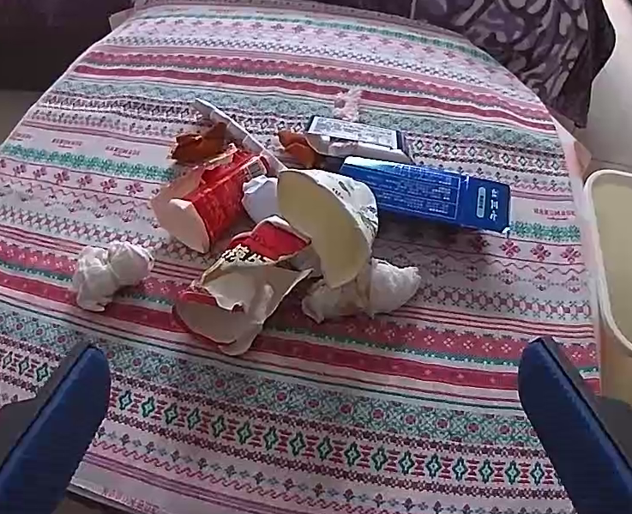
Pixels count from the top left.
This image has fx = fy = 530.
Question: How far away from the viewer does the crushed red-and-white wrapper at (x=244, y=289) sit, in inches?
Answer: Roughly 13.8 in.

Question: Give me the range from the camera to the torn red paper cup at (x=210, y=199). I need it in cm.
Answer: About 40.8 cm from the camera.

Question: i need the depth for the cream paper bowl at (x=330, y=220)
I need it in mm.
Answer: The camera is 340 mm from the cream paper bowl at (x=330, y=220).

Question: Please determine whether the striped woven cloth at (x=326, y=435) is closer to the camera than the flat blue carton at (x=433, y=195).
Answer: Yes

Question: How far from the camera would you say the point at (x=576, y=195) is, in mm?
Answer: Approximately 464 mm.

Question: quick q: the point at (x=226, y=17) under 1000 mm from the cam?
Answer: Yes

